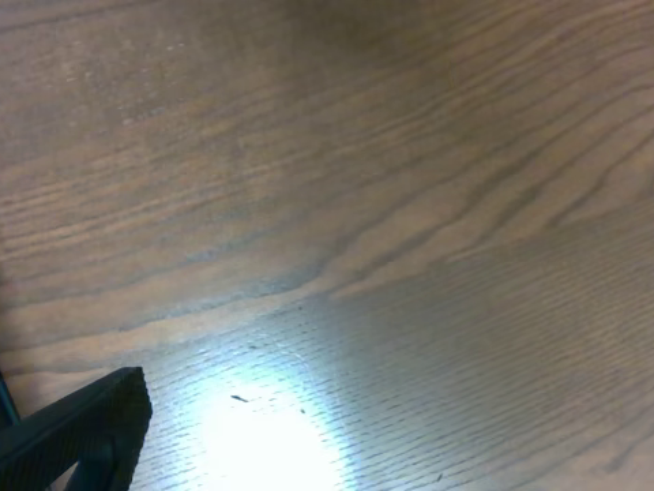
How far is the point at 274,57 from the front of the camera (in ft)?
0.840

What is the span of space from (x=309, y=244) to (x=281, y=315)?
0.047 metres

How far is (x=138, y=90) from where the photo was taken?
255 mm

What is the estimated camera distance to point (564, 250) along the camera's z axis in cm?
27.4

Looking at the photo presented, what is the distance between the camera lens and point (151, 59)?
0.254m

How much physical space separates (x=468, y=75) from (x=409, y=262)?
4.66 inches

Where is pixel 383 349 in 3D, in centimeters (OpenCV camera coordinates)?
(3.6, 6.6, 27.7)

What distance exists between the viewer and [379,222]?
268mm

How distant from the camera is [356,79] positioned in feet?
0.849

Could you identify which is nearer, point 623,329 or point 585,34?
point 585,34

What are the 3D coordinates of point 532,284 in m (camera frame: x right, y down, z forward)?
(0.132, 0.025, 0.276)

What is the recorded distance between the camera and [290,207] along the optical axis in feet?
0.871

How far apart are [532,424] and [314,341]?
158 mm

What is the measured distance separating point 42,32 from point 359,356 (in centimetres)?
25.7

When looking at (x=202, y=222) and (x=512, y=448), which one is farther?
(x=512, y=448)

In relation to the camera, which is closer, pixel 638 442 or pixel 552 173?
pixel 552 173

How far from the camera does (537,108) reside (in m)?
0.264

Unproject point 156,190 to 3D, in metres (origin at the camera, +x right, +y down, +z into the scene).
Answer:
(-0.098, -0.032, 0.262)

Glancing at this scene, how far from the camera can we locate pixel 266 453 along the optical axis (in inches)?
11.09

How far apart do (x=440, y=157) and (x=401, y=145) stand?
0.026m

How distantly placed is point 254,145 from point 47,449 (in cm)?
21.3
